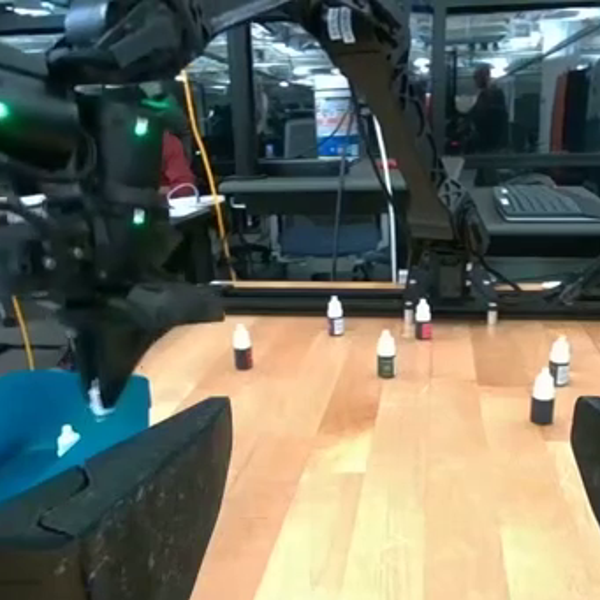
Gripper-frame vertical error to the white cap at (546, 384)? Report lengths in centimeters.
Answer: down: 16.4 cm
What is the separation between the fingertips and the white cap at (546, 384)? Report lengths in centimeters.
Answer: 41.5 cm
